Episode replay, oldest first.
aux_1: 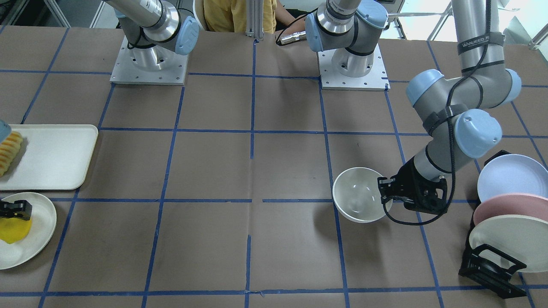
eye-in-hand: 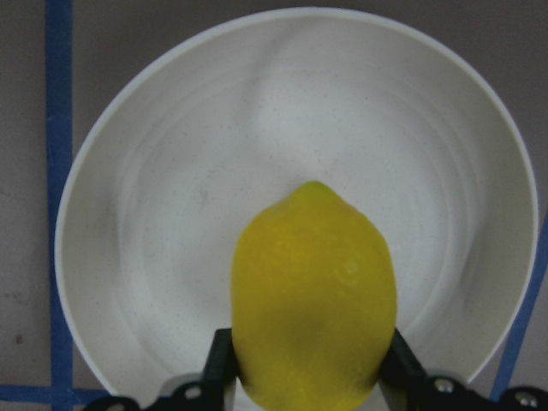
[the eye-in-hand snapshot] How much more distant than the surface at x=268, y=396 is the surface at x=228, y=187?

4.2 centimeters

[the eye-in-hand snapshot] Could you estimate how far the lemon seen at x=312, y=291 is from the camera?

12.3 centimeters

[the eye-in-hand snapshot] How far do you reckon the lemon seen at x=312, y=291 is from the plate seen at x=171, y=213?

7.8 centimeters

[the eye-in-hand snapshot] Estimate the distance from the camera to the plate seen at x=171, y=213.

17.3 centimeters

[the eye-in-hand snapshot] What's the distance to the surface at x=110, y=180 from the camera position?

15.6 centimeters

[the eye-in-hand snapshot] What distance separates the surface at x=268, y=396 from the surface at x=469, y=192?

12.4 centimeters

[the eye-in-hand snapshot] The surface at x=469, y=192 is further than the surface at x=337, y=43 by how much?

2.8 centimeters

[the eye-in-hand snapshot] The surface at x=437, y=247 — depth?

19.2 centimeters

